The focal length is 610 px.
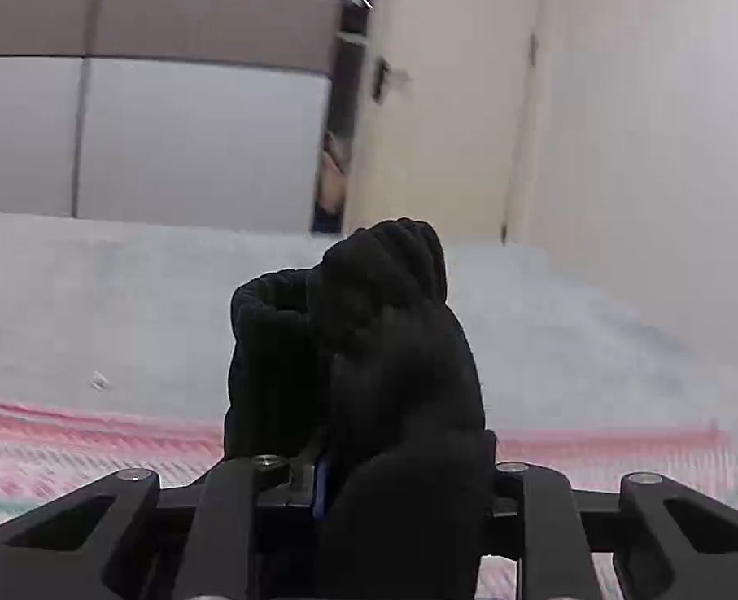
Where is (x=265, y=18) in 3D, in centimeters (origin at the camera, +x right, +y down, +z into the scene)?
(-32.6, -86.7, 172.8)

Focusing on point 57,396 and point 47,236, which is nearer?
point 57,396

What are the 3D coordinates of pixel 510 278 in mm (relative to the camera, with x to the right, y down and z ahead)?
(280, -42, 1187)

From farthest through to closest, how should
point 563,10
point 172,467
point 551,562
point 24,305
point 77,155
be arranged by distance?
point 563,10 > point 77,155 > point 24,305 > point 172,467 > point 551,562

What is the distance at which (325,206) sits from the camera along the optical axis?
192.2 cm

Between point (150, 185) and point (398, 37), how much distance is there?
105.1cm

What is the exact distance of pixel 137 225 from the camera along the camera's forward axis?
1240mm

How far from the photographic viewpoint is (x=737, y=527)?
75 millimetres

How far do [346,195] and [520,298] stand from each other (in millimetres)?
972

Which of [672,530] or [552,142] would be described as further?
[552,142]

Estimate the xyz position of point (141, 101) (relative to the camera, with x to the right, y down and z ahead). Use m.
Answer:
(-0.716, -0.619, 1.751)

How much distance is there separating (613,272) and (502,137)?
2.338ft

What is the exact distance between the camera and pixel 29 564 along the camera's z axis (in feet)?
0.214

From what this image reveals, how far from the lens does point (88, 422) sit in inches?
20.13

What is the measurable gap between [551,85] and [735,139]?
1.017 meters

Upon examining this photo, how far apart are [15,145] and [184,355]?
5.048 feet

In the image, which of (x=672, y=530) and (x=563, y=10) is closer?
(x=672, y=530)

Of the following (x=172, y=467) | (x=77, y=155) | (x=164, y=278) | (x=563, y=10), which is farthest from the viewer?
(x=563, y=10)

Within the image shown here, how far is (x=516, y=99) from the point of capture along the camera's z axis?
7.447ft

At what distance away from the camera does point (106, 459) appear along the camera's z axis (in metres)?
0.460

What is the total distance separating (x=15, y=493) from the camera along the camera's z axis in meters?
0.392

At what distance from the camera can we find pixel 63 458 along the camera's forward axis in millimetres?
450

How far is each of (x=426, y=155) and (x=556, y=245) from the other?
2.022 ft
